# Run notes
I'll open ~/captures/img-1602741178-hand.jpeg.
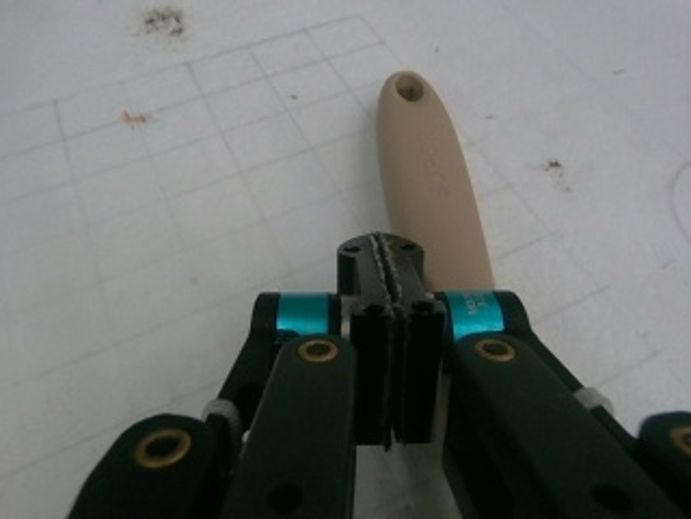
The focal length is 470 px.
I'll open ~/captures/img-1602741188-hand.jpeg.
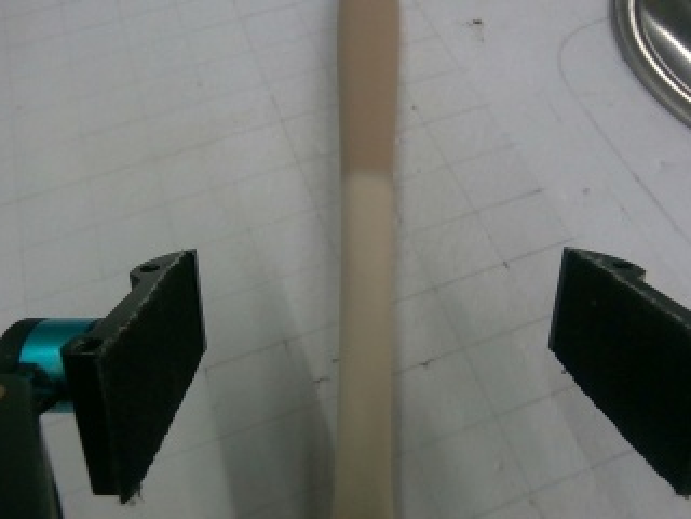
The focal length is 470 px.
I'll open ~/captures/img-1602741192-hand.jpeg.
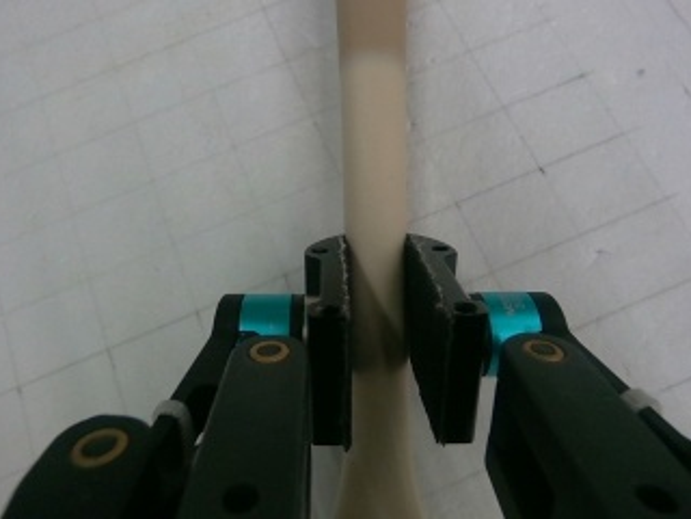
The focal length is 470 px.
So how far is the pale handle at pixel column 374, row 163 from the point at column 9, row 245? around 102 millimeters
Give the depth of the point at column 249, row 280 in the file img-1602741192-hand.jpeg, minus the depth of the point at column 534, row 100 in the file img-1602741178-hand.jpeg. -47 millimeters
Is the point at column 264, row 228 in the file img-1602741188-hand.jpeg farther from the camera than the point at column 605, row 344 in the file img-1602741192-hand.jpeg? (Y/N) Y
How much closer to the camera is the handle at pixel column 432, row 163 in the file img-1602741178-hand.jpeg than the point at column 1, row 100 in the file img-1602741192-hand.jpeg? 26 millimeters
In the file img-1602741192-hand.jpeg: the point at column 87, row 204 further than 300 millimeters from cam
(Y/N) N
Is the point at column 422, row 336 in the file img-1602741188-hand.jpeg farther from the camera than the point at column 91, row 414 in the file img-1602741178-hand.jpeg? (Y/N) Y
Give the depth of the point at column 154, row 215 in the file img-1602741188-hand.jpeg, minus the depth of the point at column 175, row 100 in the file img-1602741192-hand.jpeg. 22 millimeters
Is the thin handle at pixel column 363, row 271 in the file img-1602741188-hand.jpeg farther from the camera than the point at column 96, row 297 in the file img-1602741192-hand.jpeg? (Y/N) Y
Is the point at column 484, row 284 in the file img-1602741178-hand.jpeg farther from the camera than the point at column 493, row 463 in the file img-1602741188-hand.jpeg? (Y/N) N
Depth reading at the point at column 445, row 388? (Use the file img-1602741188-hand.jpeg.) around 130 millimeters
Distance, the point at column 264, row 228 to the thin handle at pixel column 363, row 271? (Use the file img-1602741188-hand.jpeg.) around 35 millimeters
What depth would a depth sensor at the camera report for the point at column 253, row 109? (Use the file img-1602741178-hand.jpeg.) around 160 millimeters
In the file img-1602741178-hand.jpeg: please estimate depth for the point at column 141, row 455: around 52 millimeters
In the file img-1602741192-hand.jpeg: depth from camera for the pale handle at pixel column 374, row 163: around 94 millimeters
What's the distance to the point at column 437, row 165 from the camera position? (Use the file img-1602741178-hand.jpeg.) around 109 millimeters
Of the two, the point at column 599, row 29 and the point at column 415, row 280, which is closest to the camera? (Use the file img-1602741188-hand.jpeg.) the point at column 415, row 280
